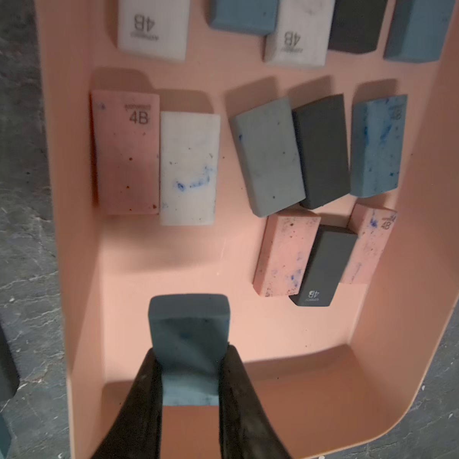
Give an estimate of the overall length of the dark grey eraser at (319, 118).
It's 1.7 inches long.
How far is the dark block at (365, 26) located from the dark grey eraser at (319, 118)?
That's roughly 1.5 inches.
